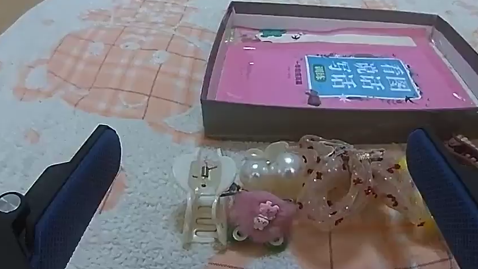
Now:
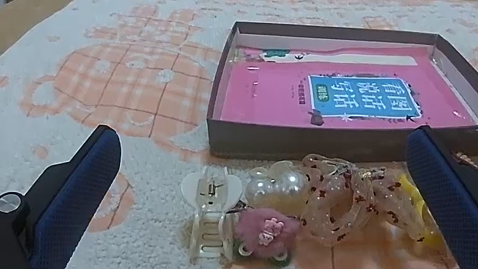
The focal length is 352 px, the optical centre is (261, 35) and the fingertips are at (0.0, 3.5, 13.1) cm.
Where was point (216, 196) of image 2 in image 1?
[209, 178]
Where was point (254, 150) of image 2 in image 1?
[249, 130]
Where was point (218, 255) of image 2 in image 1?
[212, 239]
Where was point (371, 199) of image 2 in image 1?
[369, 182]
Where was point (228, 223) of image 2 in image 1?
[222, 207]
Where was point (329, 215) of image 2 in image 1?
[327, 198]
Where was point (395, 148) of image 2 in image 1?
[394, 130]
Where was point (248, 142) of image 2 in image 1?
[243, 123]
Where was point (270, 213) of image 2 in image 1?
[265, 196]
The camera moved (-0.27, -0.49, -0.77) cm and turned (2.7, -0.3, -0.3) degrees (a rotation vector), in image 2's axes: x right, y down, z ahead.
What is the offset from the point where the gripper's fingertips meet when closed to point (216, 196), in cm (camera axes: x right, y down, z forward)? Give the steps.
In image 1: (209, 178)
Lens distortion: too large to triangulate
Depth by eye ≈ 20.5 cm
Right of the camera ≈ -2.8 cm
Down from the camera ≈ 10.2 cm
Offset = (right, down, depth) - fingertips = (-2.8, 10.2, 20.5) - (0.0, 3.5, 13.1) = (-2.8, 6.7, 7.4) cm
Between the fingers? no
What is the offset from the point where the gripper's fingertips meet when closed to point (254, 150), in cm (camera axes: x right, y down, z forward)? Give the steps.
In image 1: (249, 130)
Lens distortion: small
Corrected for the turn = (249, 130) rotated by (-2.7, 0.3, 0.3) degrees = (250, 148)
Disparity in x = 250 - 254 = -4 px, too small to triangulate
Depth by eye ≈ 28.6 cm
Right of the camera ≈ -0.6 cm
Down from the camera ≈ 9.7 cm
Offset = (right, down, depth) - fingertips = (-0.6, 9.7, 28.6) - (0.0, 3.5, 13.1) = (-0.6, 6.2, 15.5) cm
Between the fingers? no
